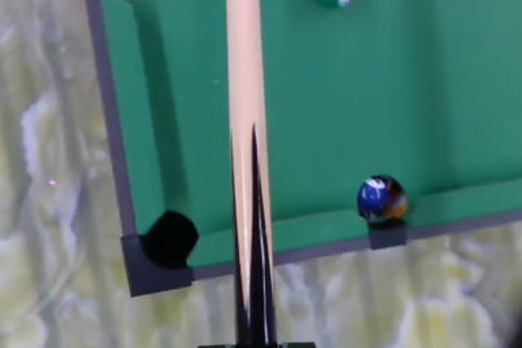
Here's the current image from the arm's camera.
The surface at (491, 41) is 0 inches above the table.
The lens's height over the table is 16 inches.
